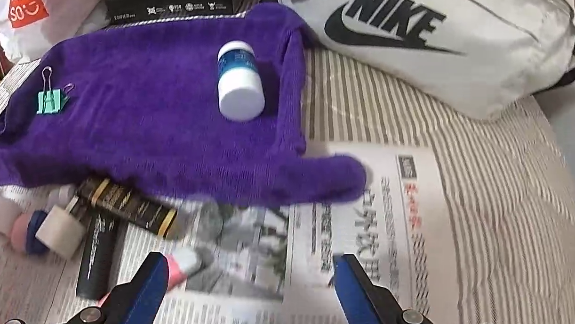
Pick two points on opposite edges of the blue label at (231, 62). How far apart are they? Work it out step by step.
Actual size ~ 3.1 cm
Edge pixels: (218, 65), (254, 59)
Apparent size = sqrt((254 - 218)**2 + (65 - 59)**2) = 36 px
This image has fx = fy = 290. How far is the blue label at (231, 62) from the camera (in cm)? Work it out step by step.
Distance = focal length * actual size / apparent size = 290 * 3.1 / 36 = 25.0 cm
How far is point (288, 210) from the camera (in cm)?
19.1
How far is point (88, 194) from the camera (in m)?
0.181
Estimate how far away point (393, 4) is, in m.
0.206
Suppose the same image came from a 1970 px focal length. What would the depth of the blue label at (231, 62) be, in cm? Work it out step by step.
Distance = focal length * actual size / apparent size = 1970 * 3.1 / 36 = 169.6 cm
